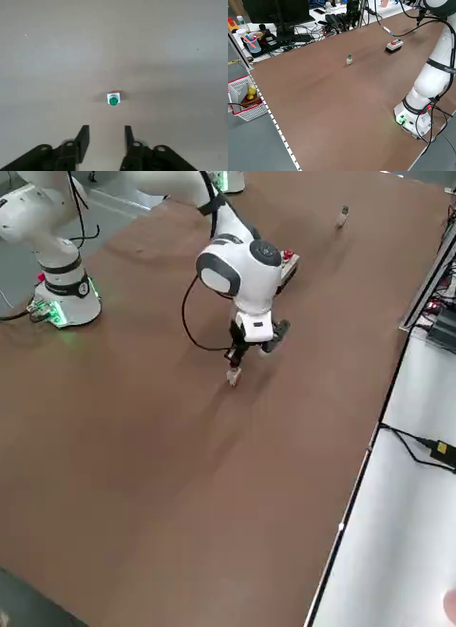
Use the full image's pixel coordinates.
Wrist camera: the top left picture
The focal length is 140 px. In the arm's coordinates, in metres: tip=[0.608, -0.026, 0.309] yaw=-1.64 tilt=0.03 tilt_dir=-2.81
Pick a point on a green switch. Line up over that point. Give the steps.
Green switch: pixel (114, 98)
Spot straight below the gripper: (112, 89)
Offset right in the image ≈ 0.005 m
Offset up in the image ≈ -0.017 m
Image right, in the arm's axes = (cos(yaw), sin(yaw)) = (cos(-1.64), sin(-1.64)) = (-0.069, -0.998)
Image up, in the arm's axes = (-sin(yaw), cos(yaw)) = (0.998, -0.069)
Move = offset right × image right + offset up × image up = 0.005 × (-0.069, -0.998) + (-0.017) × (0.998, -0.069) = (-0.017, -0.004) m
Goal = tip + move = (0.608, -0.026) + (-0.017, -0.004) = (0.591, -0.030) m
Distance to move = √((-0.017)² + (-0.004)²) = 0.017 m
Already lined up (within 0.02 m)? 0.017 < 0.02, so yes
